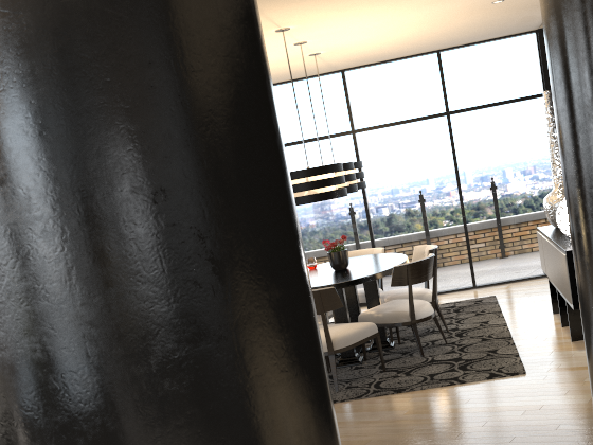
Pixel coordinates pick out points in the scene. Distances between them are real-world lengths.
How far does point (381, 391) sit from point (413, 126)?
4954 millimetres

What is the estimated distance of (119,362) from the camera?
6.60 feet

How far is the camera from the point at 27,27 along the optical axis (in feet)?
6.50

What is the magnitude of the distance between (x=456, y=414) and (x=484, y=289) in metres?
5.18

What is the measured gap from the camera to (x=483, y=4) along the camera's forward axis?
810 cm

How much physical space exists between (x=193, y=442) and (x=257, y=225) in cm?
51

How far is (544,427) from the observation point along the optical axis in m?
5.12

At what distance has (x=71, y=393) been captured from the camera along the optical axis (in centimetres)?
201

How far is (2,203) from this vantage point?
2.00 meters

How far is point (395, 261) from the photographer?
8.21m

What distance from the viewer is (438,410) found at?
19.4 feet

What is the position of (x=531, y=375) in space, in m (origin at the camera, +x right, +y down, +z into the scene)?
(1.63, 1.05, 6.36)

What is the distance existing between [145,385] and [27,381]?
25 cm

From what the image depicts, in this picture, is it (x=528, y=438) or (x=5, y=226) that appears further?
(x=528, y=438)

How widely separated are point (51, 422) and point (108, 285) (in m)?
0.33

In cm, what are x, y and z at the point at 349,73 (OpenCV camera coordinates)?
(62, -168, 1108)

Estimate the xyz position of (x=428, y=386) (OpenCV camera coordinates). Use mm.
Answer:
(941, 1160, 6566)

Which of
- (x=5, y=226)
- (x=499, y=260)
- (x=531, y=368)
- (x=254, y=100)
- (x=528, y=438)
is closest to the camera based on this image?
(x=5, y=226)

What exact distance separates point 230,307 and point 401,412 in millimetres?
4160

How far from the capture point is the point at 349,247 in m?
11.2

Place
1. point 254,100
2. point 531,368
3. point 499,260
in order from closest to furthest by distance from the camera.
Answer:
point 254,100 → point 531,368 → point 499,260

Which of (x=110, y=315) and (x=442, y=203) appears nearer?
(x=110, y=315)

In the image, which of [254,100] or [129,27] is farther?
[254,100]
